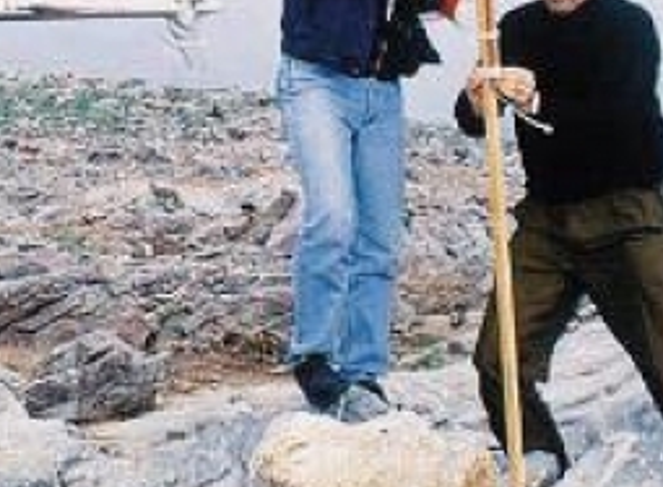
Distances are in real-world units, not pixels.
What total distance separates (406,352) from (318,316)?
406 centimetres

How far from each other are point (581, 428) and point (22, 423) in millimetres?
2420

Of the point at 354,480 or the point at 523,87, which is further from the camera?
the point at 523,87

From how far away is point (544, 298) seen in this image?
660 centimetres

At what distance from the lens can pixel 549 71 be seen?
640 cm

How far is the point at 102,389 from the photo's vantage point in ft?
28.0

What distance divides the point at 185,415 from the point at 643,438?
254 centimetres

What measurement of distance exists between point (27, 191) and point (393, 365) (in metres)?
11.3

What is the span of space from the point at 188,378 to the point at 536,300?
144 inches

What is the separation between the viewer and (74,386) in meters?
8.44

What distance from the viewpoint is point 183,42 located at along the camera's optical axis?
113 ft

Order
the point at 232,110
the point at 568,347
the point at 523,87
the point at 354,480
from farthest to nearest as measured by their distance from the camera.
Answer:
the point at 232,110 → the point at 568,347 → the point at 523,87 → the point at 354,480

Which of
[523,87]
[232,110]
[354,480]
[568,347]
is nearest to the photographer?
[354,480]

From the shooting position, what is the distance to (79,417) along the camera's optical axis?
8325 millimetres

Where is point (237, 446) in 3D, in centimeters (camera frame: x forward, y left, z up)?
(647, 35, -76)

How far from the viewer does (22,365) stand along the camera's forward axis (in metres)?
10.1

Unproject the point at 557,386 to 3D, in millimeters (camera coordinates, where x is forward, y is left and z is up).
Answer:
(8085, -1039, -658)

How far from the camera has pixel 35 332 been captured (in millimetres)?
10797

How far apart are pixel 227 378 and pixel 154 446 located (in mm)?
2646

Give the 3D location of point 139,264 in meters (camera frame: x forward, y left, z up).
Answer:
(14.11, 1.59, -0.17)

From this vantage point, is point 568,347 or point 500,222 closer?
point 500,222

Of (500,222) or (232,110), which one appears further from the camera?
(232,110)

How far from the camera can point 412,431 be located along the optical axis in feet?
15.6
